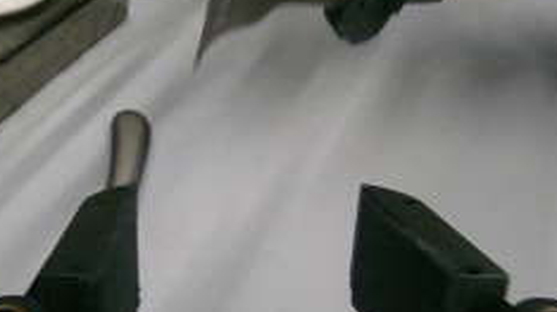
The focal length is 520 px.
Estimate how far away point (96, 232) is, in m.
0.086
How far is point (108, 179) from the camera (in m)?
0.222
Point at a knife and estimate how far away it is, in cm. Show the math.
Position in the image: (127, 146)
Edges: (111, 148), (149, 151)
Apparent span = √((149 − 111)² + (151 − 148)²) = 38 px
True span ≈ 1.7 cm
Depth = focal length × true span / apparent span = 520 × 1.7 / 38 = 23.3 cm
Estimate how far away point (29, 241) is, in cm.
20.2
